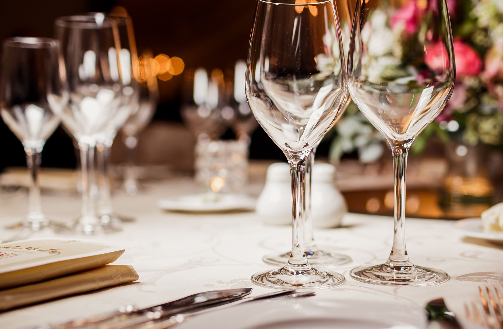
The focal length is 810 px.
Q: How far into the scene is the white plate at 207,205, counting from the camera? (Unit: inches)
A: 35.4
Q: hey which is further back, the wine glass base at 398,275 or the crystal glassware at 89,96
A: crystal glassware
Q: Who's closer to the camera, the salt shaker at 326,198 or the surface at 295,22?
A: surface at 295,22
